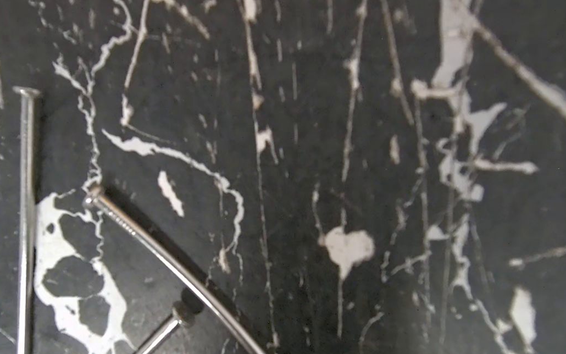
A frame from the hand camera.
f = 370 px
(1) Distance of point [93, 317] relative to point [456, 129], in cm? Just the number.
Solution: 8.8
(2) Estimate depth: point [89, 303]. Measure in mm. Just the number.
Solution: 81
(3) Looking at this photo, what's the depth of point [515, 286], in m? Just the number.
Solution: 0.080
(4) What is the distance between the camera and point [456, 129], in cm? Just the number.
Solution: 7.9
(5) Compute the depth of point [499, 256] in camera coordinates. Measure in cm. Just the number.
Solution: 8.0
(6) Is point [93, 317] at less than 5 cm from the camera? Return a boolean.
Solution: False
